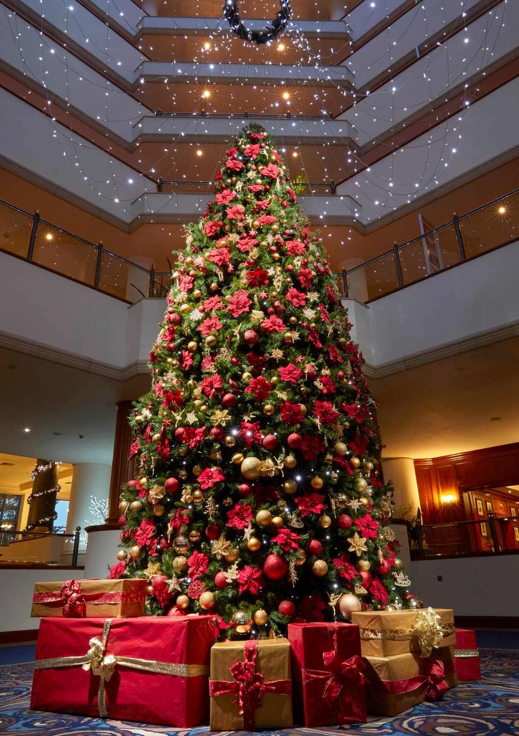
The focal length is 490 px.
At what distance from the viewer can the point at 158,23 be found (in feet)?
29.9

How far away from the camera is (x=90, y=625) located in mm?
2000

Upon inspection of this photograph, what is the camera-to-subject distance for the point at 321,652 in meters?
1.74

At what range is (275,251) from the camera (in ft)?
9.40

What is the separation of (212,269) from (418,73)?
721 centimetres

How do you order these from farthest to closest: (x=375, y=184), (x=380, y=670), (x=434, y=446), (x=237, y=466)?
1. (x=434, y=446)
2. (x=375, y=184)
3. (x=237, y=466)
4. (x=380, y=670)

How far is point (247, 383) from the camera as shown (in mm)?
2445

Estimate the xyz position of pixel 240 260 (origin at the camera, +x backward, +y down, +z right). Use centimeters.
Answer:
(-285, -63, -11)

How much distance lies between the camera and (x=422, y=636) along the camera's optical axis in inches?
79.5

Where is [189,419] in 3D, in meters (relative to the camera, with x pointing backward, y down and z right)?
(-2.43, 0.26, -0.34)

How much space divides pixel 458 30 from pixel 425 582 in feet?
27.0

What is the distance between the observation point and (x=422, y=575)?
22.5 feet

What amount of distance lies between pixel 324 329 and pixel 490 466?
893 cm

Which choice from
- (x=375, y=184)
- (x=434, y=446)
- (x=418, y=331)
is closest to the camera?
(x=418, y=331)

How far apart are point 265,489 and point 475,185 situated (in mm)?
6490

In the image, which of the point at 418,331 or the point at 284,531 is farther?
the point at 418,331

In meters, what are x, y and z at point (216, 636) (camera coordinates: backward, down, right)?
(-2.00, 1.10, -0.17)

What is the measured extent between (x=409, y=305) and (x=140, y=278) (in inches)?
134

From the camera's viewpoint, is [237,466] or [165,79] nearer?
[237,466]

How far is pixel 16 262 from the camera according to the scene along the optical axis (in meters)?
5.19

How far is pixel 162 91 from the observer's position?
9.02 metres

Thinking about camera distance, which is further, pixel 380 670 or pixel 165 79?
pixel 165 79

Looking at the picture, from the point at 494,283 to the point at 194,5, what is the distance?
8.84 m
